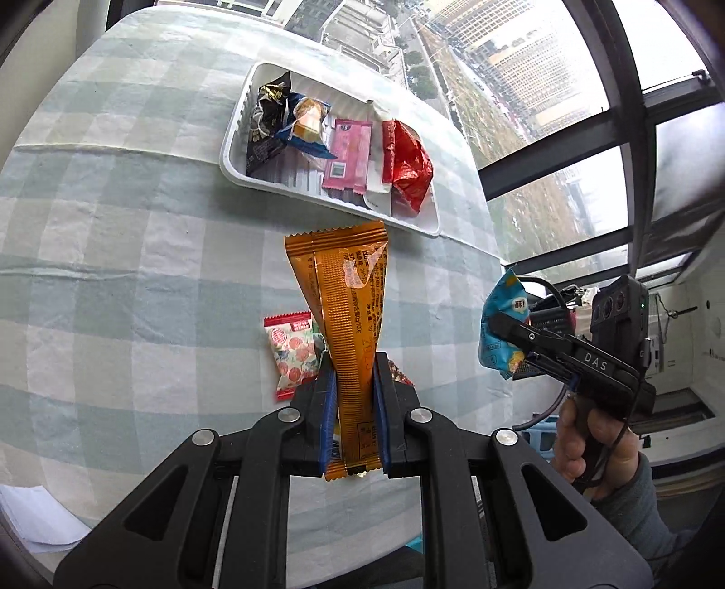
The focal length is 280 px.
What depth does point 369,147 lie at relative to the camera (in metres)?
0.311

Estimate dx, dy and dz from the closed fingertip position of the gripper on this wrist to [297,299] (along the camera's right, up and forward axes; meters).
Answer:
(-0.051, 0.029, 0.120)

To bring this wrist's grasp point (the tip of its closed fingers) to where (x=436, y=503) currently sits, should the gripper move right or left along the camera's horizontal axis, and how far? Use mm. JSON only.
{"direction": "right", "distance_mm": 18}

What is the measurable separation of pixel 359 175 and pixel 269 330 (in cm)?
19.6

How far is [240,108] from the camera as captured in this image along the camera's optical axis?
21.5cm

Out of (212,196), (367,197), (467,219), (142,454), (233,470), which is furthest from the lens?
(467,219)

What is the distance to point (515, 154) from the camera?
73.2cm

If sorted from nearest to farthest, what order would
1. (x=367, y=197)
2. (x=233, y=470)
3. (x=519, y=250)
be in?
(x=233, y=470) → (x=367, y=197) → (x=519, y=250)

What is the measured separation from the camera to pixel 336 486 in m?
0.229

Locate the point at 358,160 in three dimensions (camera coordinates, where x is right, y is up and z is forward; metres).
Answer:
(0.005, 0.153, 0.303)

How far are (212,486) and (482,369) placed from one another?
17.16 inches

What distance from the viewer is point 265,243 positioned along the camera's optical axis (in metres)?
0.243

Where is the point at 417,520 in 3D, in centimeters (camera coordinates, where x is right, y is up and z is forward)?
(8.2, -29.9, 27.2)

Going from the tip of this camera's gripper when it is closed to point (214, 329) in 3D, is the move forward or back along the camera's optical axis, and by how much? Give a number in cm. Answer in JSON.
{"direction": "forward", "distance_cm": 7.1}

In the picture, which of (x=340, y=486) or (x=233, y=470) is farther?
(x=340, y=486)

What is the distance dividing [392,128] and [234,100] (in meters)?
0.196

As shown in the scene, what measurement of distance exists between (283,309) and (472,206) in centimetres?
43.8

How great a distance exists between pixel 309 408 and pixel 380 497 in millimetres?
258

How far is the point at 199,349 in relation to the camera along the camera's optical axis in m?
0.191

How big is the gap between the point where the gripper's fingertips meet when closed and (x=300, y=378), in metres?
0.106

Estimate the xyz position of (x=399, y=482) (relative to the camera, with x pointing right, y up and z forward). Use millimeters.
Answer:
(52, -221, 271)

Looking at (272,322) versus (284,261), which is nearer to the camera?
(272,322)

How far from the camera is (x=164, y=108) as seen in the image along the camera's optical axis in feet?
0.637

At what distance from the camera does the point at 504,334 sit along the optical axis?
7.91 inches

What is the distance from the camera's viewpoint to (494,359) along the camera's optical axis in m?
0.204

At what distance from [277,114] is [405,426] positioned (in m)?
0.296
